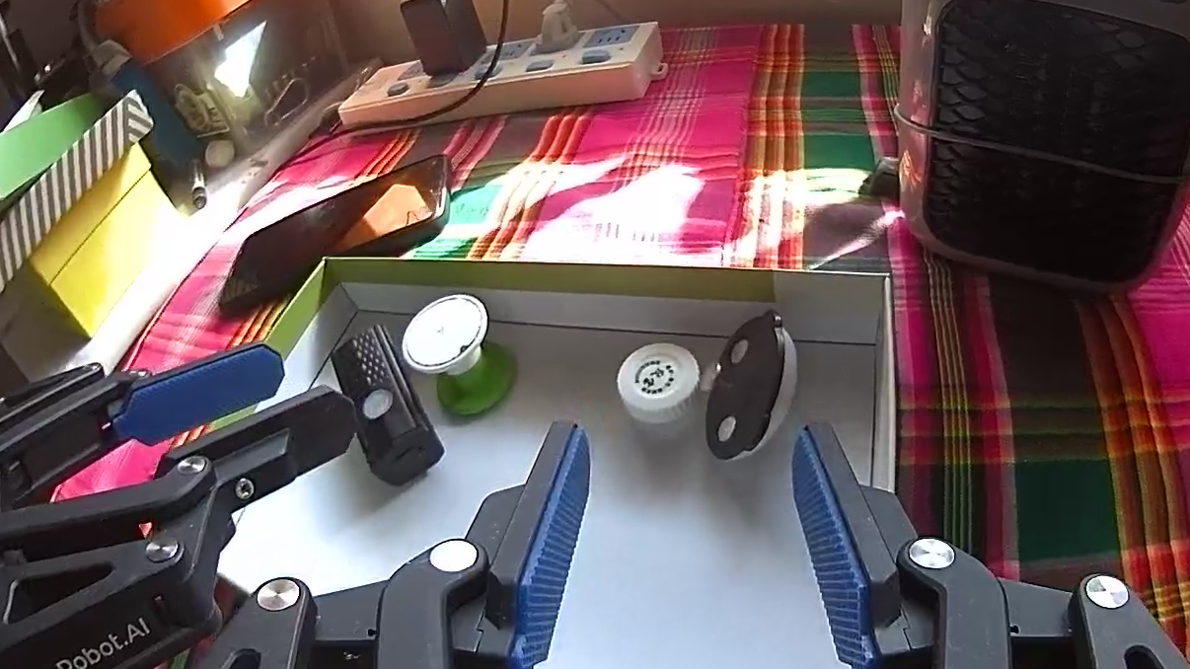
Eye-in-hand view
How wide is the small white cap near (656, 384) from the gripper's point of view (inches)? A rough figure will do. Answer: 1 inch
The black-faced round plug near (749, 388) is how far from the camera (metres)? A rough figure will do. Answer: 0.18 metres
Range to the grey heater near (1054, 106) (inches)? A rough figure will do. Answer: 6 inches
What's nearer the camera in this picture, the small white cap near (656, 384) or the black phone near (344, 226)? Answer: the small white cap
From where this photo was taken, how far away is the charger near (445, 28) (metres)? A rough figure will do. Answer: 0.37 metres
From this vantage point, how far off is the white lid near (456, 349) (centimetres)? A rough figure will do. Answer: 19 centimetres
